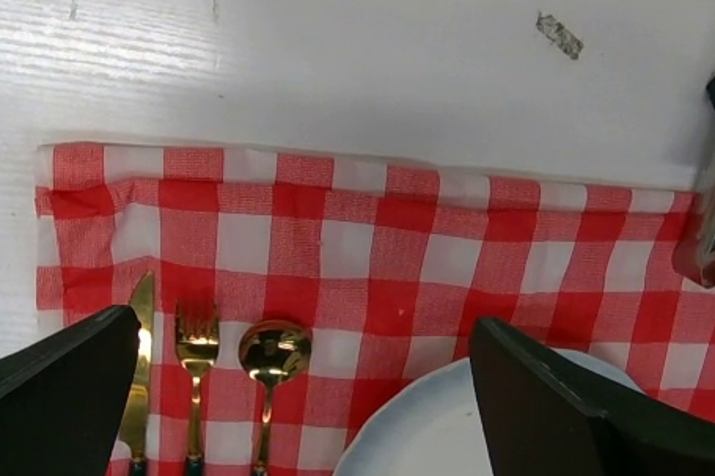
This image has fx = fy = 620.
[request] Could you work out how far sideways the hand must move to line up with the spoon, in millimeters? Roughly is fine.
[reply] Left by 22 mm
[request] Which direction and how far sideways to align the fingertips with the fork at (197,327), in millimeters? Roughly is fine.
[reply] Left by 64 mm
[request] how far forward must the claw go to be level with the knife
Use millimeters. Roughly is fine.
[reply] 63 mm
[request] Please say whether the knife lies to the right of the robot's hand. (Y/N)
[reply] N
[request] If we only count the gripper's forward direction, how far is the fork from the fingertips, in millimeters? Roughly is fine.
[reply] 98 mm
